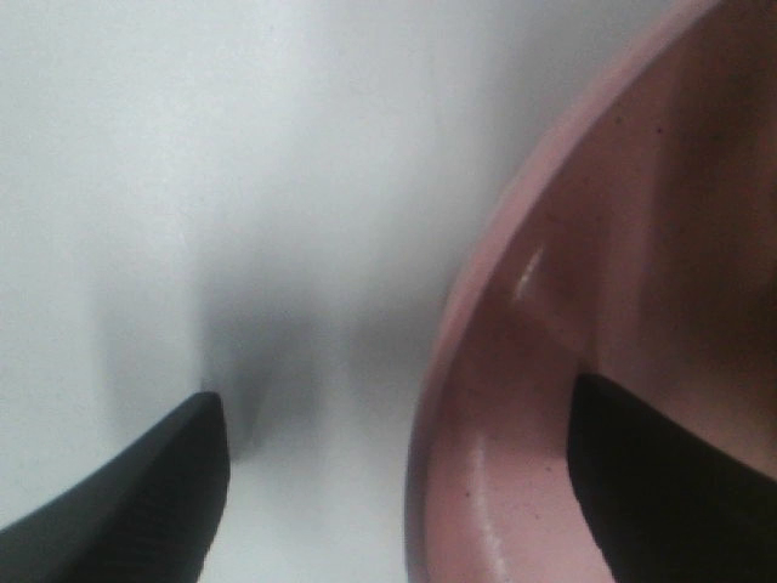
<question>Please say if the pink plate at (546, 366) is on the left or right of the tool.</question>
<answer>right</answer>
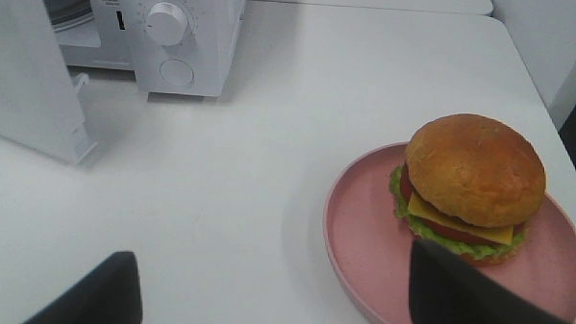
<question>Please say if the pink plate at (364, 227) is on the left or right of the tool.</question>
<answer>right</answer>
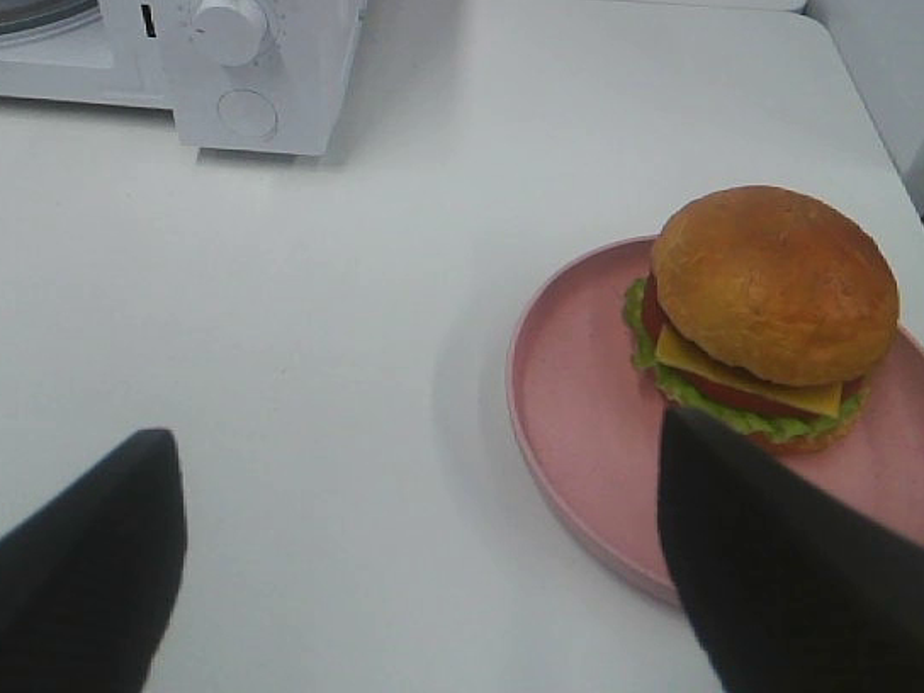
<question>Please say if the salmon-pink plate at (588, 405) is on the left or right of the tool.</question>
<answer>right</answer>
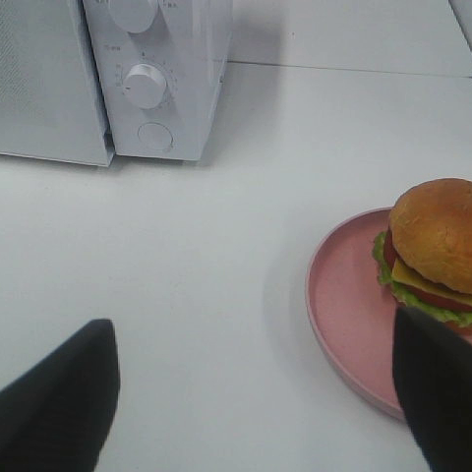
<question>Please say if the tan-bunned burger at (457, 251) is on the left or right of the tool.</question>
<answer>right</answer>
